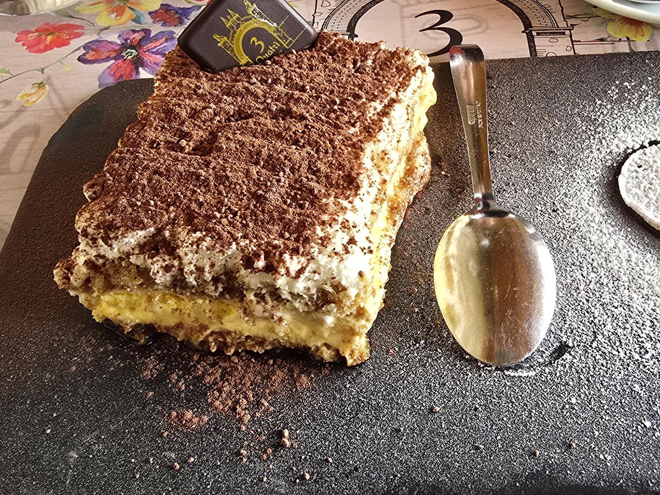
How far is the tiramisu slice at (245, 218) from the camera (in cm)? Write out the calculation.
Opposite edges: (83, 185), (426, 183)
Physical size ≈ 9.0 cm
Size in the image = sqrt((426 - 83)^2 + (185 - 183)^2) = 343 px
Focal length ≈ 870 px
Depth = focal length * physical size / size in the image = 870 * 9.0 / 343 = 22.8 cm
